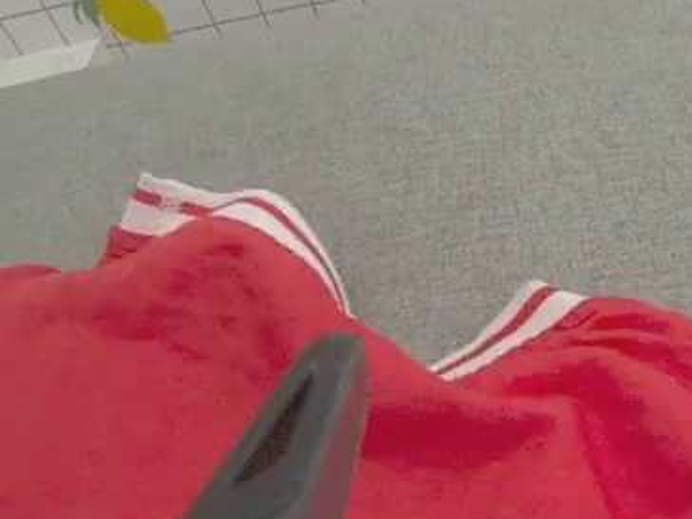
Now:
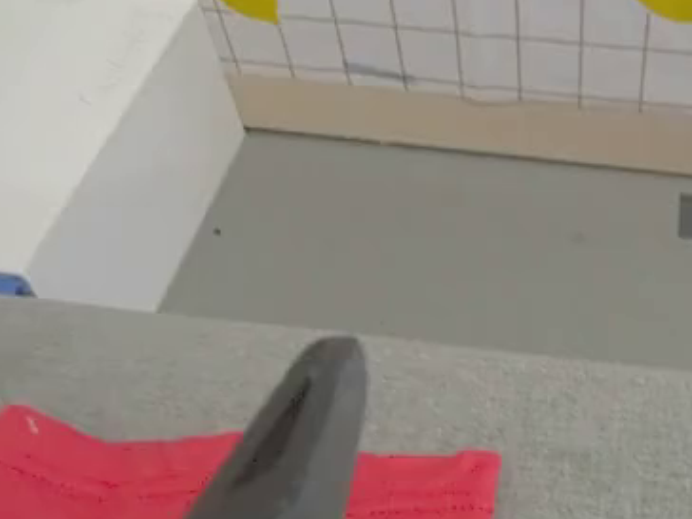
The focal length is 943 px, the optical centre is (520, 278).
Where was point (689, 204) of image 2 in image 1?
hidden
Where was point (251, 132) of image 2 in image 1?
hidden
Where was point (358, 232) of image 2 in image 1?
hidden
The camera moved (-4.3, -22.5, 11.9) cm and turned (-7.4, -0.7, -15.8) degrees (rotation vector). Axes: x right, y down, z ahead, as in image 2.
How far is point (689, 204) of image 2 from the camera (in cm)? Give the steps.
In image 1: hidden, so can't triangulate
Depth by eye ≈ 79.6 cm
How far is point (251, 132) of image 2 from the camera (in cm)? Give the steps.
In image 1: hidden, so can't triangulate
Depth by eye ≈ 87.2 cm
